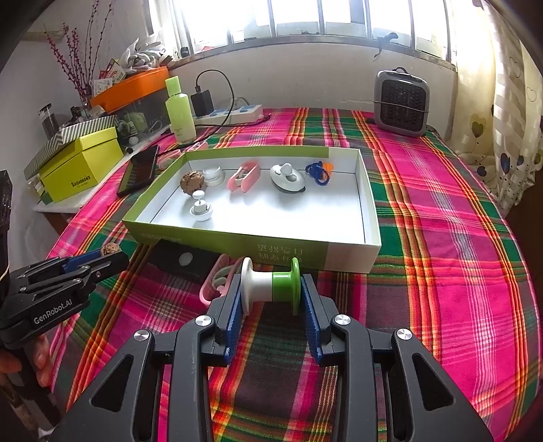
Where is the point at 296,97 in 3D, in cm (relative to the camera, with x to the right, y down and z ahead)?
(7.9, -39.2, 53.7)

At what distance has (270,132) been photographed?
1.225ft

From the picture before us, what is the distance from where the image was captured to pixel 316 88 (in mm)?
504

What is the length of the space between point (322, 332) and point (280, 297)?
0.039m

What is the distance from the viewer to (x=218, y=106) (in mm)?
598

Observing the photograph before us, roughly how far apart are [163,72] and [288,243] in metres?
0.690

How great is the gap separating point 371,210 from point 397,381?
0.447 feet

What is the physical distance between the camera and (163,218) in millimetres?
229

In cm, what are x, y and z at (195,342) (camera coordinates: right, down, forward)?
(-2.7, 4.2, 6.5)

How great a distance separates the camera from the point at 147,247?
20.2 cm

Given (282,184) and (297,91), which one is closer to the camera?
(282,184)

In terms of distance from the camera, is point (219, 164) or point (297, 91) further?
point (297, 91)

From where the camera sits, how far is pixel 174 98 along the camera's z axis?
0.333 metres

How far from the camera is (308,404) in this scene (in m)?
0.093

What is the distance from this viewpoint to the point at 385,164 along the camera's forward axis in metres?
0.256

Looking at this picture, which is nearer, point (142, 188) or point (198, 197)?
point (198, 197)

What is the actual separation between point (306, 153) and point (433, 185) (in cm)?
18.4

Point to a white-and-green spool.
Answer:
(270, 286)
